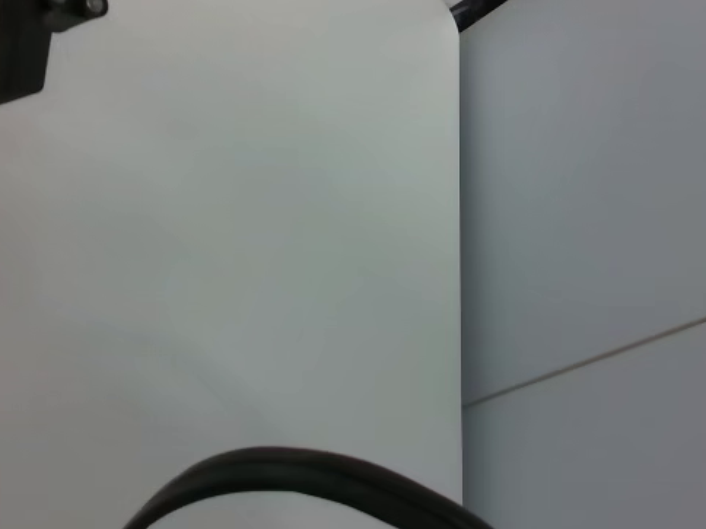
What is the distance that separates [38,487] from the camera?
0.304m

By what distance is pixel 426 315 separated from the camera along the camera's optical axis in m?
0.558

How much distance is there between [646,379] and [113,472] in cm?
28.6

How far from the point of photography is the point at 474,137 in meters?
0.709

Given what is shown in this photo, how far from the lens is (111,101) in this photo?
1.333ft

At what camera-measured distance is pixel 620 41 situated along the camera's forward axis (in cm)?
64.3

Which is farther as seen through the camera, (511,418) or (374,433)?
(511,418)

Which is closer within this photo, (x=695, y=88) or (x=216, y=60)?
(x=216, y=60)

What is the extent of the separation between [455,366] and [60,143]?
291 mm

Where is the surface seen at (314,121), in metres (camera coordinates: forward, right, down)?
(0.541, -0.024, -0.088)

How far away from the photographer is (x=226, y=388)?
39.4 cm

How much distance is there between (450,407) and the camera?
0.536 meters

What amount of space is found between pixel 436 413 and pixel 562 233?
0.149 metres

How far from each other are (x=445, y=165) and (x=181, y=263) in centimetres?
31.1

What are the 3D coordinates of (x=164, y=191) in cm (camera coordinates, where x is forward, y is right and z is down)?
(41.0, -8.8, -3.4)

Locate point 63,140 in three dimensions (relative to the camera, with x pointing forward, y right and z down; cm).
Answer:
(37.3, -12.3, -5.3)

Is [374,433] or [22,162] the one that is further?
[374,433]

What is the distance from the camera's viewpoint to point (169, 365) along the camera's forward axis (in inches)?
14.66

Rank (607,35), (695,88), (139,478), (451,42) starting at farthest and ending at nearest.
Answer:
(451,42) > (607,35) > (695,88) > (139,478)

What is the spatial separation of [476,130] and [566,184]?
5.13 inches

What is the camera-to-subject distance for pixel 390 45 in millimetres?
670

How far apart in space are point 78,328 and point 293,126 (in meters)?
0.220

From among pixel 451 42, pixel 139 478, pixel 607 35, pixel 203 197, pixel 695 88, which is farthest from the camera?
pixel 451 42
